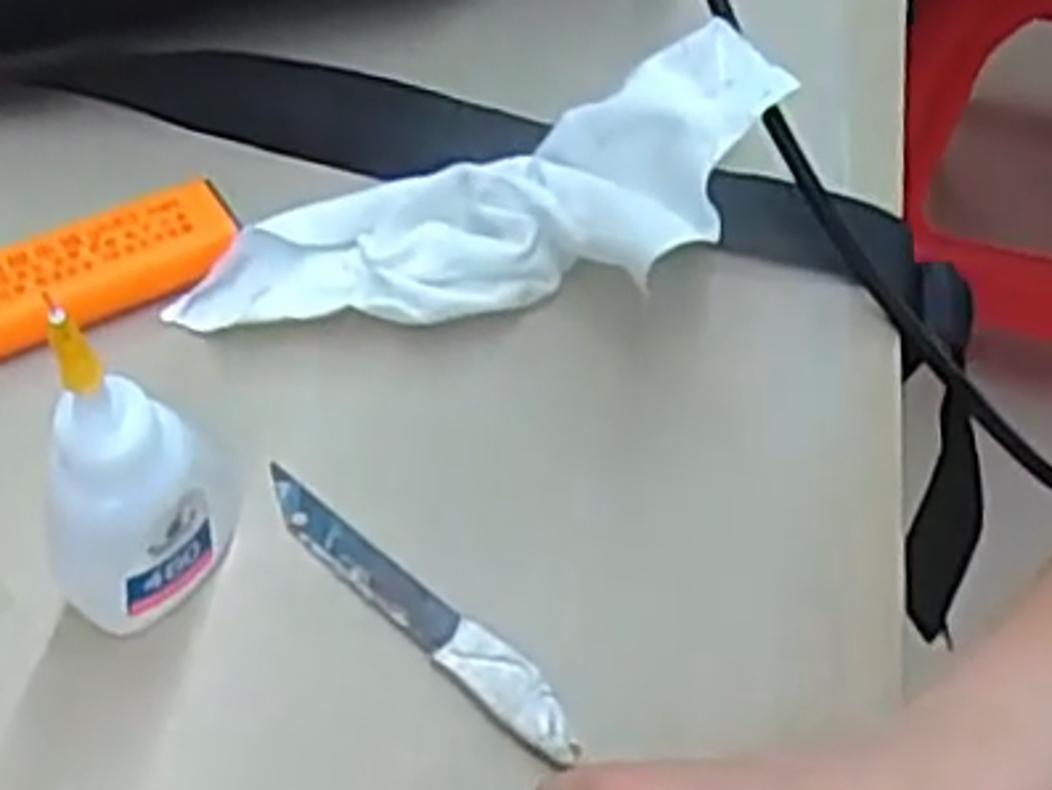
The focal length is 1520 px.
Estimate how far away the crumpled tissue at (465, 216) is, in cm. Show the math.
Endpoints: (189, 331), (784, 68)
Real span ≈ 14.7 cm
Apparent span = √((784 − 189)² + (331 − 68)²) = 651 px
Depth = focal length × real span / apparent span = 1520 × 14.7 / 651 = 34.3 cm
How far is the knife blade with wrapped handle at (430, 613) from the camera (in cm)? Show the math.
Endpoints: (269, 468), (580, 754)
Real span ≈ 8.2 cm
Apparent span = √((580 − 269)² + (754 − 468)²) = 423 px
Depth = focal length × real span / apparent span = 1520 × 8.2 / 423 = 29.5 cm
